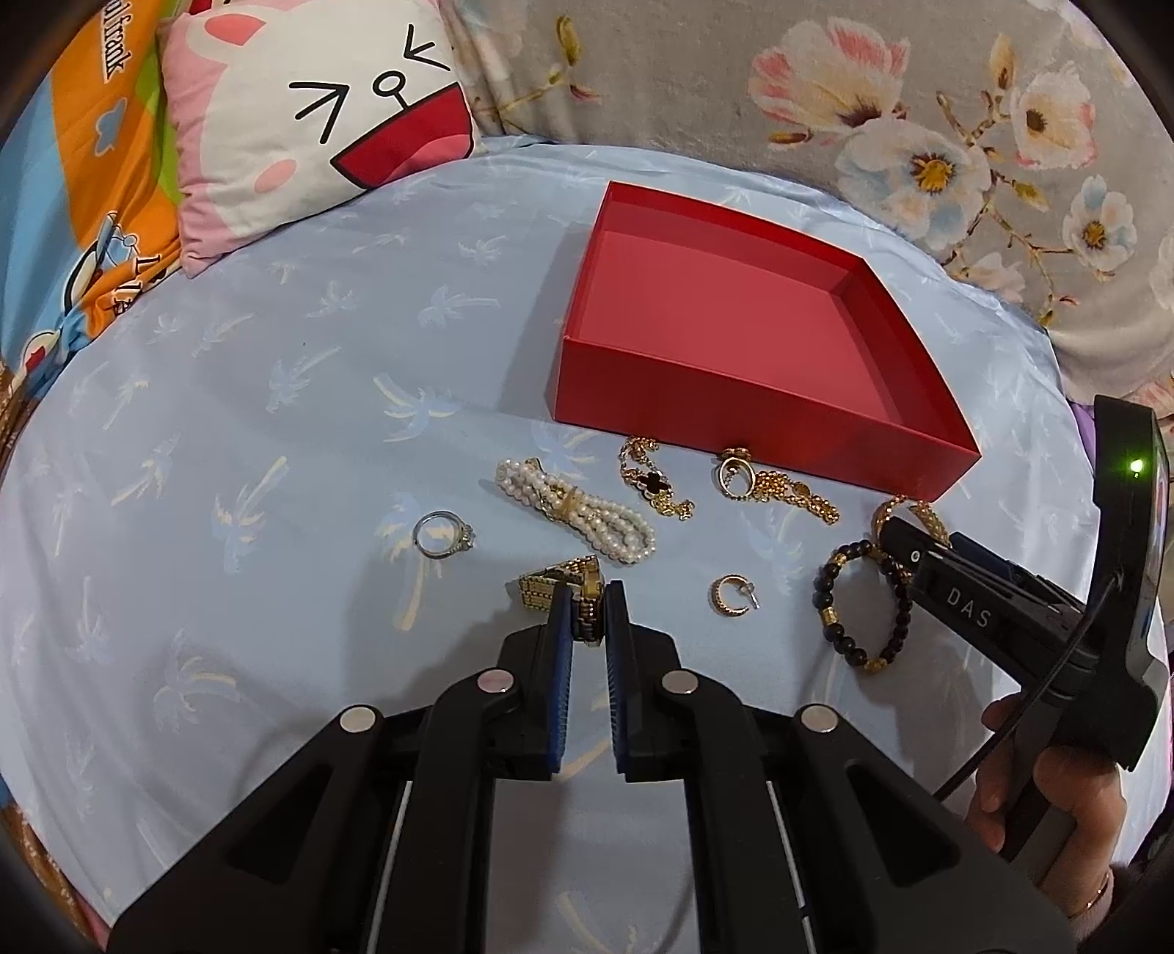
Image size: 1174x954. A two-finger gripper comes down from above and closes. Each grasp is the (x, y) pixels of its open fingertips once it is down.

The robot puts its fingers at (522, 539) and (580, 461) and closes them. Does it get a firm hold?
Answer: Yes

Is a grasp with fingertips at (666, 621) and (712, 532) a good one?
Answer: No

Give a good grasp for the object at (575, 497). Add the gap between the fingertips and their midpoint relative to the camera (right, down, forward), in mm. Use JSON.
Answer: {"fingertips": [[545, 543], [592, 478]], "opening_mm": 38, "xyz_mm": [-7, 13, 185]}

